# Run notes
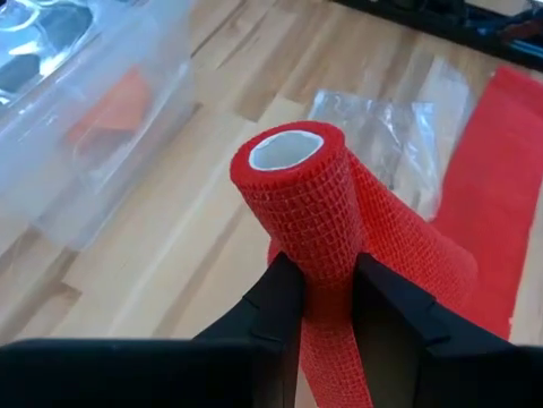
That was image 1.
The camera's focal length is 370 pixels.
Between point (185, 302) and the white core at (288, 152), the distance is 0.270 metres.
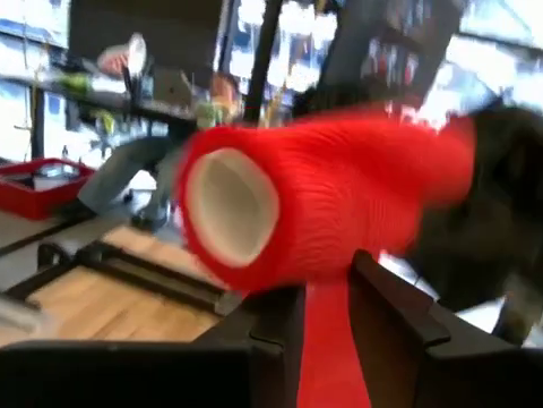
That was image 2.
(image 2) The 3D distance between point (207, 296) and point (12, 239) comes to 1.809 metres.
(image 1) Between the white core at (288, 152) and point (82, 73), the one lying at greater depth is point (82, 73).
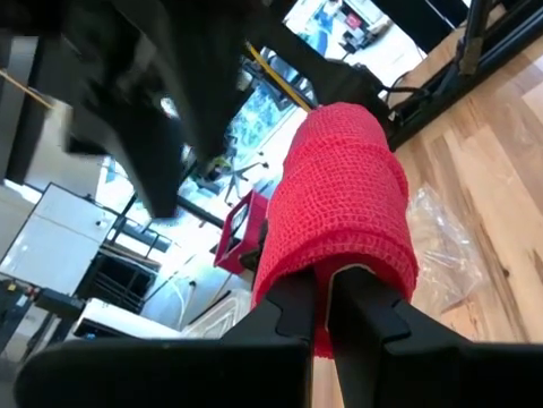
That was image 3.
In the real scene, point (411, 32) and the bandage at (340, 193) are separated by 0.894 metres, point to point.
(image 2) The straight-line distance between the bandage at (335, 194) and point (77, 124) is 3.607 metres.
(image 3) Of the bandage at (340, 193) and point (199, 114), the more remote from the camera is point (199, 114).
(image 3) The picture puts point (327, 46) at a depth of 3.092 metres.
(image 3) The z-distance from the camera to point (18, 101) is 3.498 metres.
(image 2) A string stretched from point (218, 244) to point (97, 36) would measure 3.858 metres.
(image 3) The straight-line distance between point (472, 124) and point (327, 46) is 2.897 metres.
